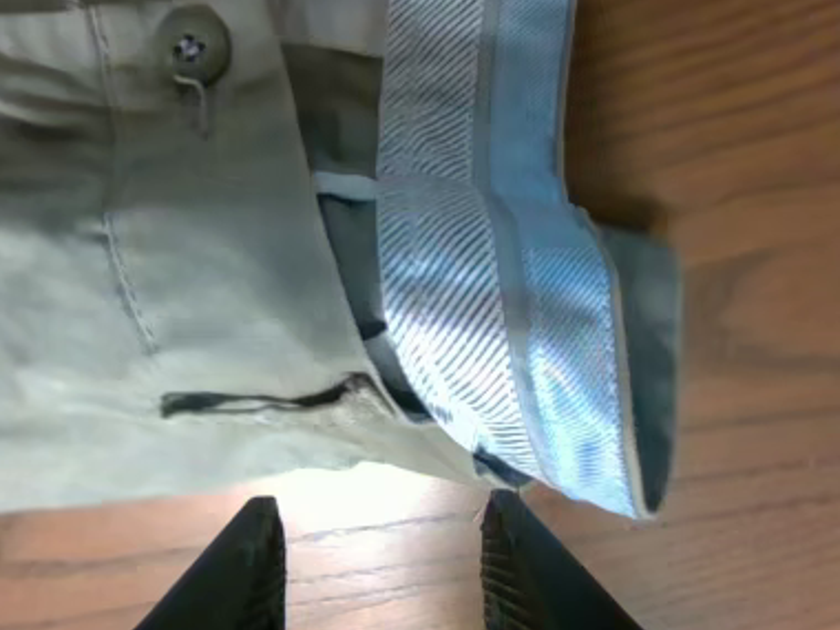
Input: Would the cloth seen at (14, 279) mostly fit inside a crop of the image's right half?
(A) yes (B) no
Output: (B)
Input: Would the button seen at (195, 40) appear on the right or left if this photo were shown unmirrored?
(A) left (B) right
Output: (A)
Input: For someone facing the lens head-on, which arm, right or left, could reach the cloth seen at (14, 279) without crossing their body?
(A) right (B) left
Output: (A)
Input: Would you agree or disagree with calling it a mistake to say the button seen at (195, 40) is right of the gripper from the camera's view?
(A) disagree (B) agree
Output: (B)
